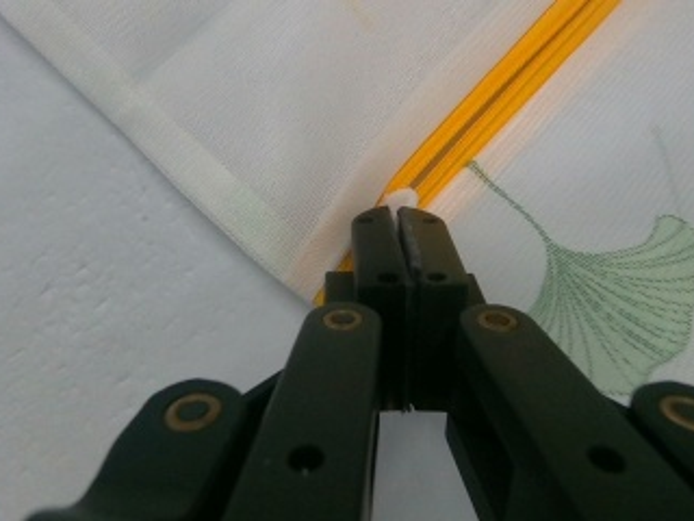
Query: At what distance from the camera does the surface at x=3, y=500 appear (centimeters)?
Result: 10.9
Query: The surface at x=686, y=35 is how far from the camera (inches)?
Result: 4.8
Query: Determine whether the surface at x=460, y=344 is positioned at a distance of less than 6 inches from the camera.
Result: Yes.
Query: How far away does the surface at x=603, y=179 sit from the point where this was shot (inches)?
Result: 4.8
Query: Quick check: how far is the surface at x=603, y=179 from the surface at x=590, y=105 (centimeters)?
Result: 2.1
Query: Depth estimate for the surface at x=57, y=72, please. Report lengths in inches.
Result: 4.6
